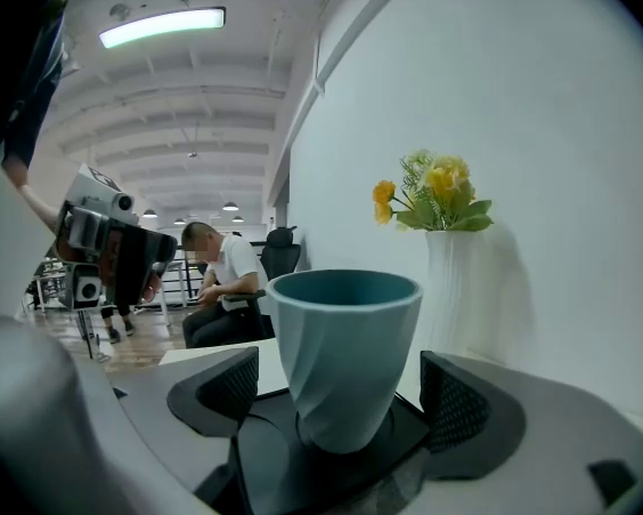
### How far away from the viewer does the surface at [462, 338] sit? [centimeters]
19.0 cm

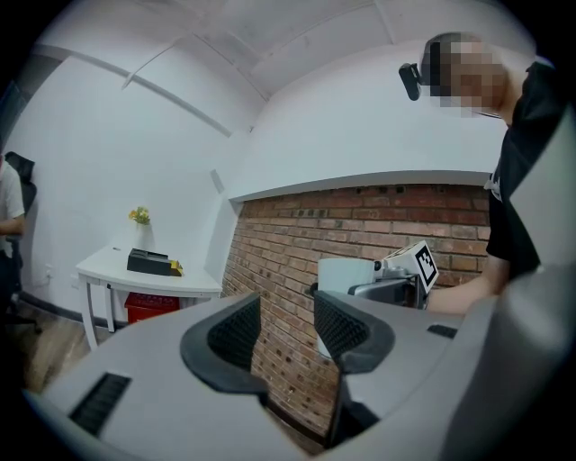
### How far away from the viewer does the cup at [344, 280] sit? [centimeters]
13.5 cm

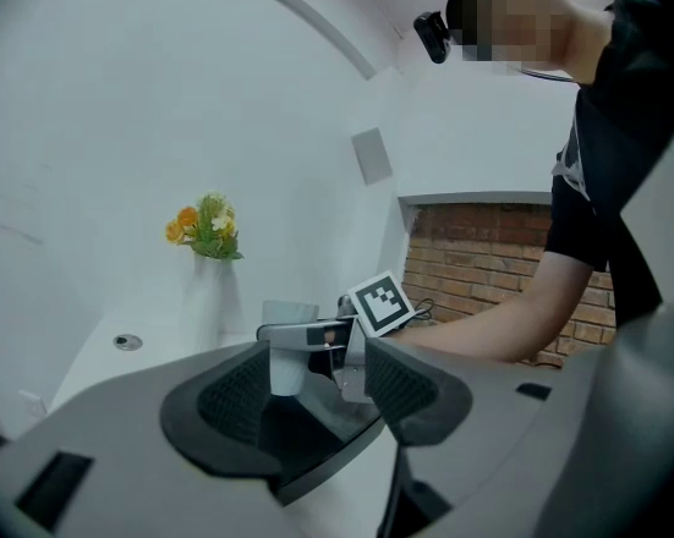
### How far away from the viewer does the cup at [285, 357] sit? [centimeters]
21.3 cm

